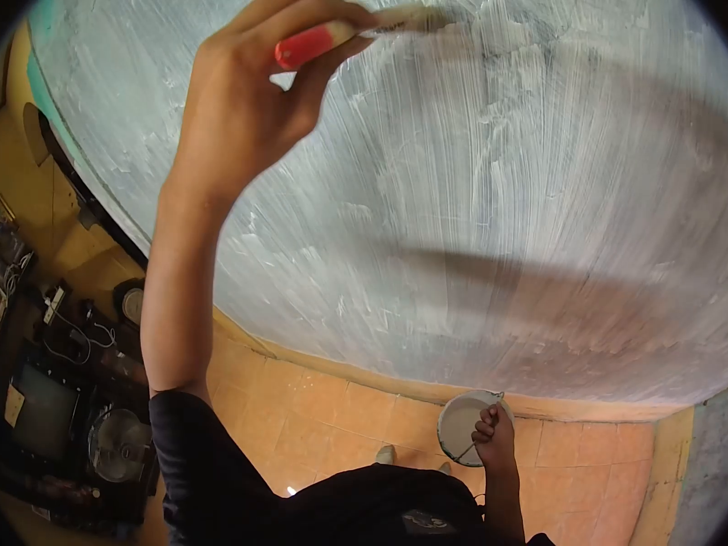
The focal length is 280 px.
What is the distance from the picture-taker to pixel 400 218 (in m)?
0.41

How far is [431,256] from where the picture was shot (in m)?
0.46

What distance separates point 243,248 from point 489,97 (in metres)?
0.61

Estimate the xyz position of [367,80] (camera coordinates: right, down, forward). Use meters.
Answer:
(0.004, -0.209, 0.250)

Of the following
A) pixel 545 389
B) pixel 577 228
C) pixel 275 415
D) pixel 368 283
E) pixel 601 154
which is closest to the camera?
pixel 601 154

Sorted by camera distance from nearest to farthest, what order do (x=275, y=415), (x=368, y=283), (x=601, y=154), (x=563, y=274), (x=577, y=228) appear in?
(x=601, y=154), (x=577, y=228), (x=563, y=274), (x=368, y=283), (x=275, y=415)

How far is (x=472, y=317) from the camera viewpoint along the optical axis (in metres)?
0.59

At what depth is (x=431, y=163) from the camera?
0.32 m

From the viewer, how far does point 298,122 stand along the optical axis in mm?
124

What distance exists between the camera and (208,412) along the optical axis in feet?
0.78

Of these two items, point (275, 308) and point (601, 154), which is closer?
point (601, 154)

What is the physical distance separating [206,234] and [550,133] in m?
0.33

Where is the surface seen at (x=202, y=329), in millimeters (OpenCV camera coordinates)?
(-152, 52, 229)

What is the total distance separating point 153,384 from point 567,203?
0.53m

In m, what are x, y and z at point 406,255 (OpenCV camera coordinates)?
(0.074, -0.031, 0.485)

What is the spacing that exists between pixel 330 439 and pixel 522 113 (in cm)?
163.3

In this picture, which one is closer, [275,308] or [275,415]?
[275,308]

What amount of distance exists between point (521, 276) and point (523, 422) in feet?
4.64

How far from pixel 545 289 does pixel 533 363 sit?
376 millimetres

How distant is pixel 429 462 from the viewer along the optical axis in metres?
1.15

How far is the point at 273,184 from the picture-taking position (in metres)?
0.43

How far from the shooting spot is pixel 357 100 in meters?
0.28
